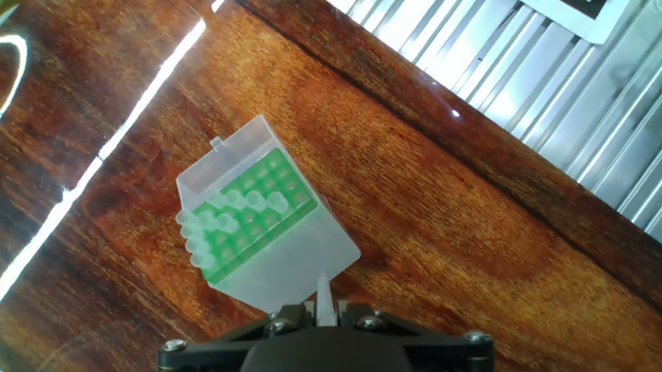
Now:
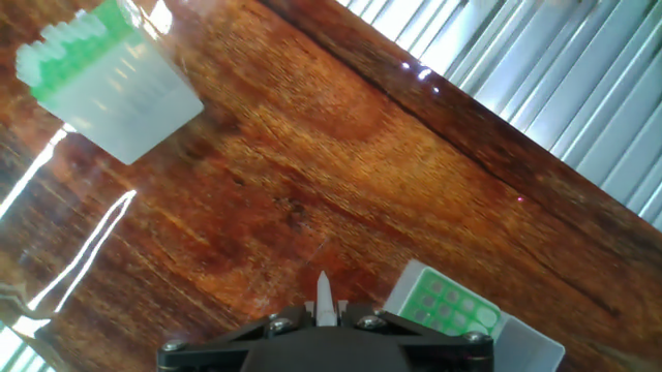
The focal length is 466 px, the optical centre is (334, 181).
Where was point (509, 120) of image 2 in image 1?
out of view
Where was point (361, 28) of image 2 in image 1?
[523, 153]
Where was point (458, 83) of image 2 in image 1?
[632, 216]
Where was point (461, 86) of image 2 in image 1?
[635, 219]
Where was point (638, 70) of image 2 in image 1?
out of view
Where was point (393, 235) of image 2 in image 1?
out of view
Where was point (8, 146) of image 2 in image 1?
[132, 281]
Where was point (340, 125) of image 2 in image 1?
[500, 262]
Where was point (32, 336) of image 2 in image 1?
out of view
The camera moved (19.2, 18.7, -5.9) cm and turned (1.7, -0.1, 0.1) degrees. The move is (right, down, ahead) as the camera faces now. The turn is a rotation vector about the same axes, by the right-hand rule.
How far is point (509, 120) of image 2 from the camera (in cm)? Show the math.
In image 1: out of view, so can't triangulate
Estimated depth ≈ 61.0 cm
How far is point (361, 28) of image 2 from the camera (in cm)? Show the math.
In image 1: (523, 153)
Lens distortion: small
With the camera's turn undone = (523, 153) rotated by (-1.7, 0.1, -0.1) degrees = (524, 167)
Shift in x = 524 - 361 = 163 px
Pixels from centre = 524 - 334 = 190 px
Depth = (focal length * move right - pixels from centre * move ahead) / shift = (466 * 19.2 - 190 * (-5.9)) / 163 = (8947.2 - (-1121)) / 163 = 10068.2 / 163 = 61.8 cm
